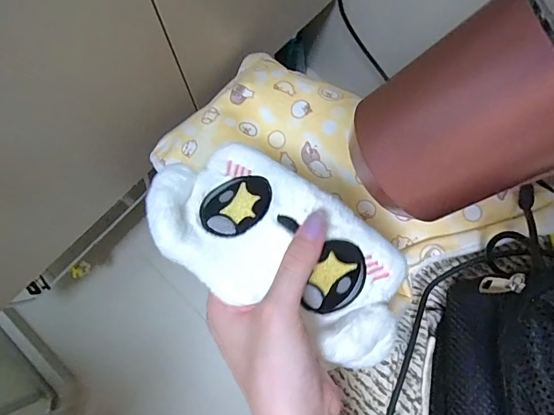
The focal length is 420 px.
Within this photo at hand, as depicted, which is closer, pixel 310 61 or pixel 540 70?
pixel 540 70

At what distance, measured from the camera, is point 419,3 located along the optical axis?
2.031 ft

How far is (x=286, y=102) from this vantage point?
42.2 centimetres

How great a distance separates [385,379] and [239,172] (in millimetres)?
196

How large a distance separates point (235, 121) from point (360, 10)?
0.373m

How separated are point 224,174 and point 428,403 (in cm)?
22.9

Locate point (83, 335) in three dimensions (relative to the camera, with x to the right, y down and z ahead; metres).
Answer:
(-0.416, 0.275, 0.905)

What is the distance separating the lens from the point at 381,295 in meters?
0.279

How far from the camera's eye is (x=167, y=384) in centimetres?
94.5

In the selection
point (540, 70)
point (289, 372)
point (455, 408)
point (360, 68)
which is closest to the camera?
point (540, 70)

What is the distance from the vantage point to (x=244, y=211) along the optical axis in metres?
0.260

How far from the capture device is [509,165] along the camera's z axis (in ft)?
0.591

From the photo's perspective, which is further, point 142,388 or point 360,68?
point 142,388

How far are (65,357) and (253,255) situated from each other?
82.2 cm

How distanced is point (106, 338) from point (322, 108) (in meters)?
0.763

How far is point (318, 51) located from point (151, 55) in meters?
0.323

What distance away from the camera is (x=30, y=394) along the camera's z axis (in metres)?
0.781

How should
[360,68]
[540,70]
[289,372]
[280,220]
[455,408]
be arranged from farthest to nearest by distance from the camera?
[360,68], [455,408], [280,220], [289,372], [540,70]

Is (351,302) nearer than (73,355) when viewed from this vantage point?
Yes

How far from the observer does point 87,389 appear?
87.4cm

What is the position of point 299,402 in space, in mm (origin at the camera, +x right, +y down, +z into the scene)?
(11, 93, 200)

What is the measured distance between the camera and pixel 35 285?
71.4 cm

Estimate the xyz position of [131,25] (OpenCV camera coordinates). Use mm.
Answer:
(-206, -258, 595)
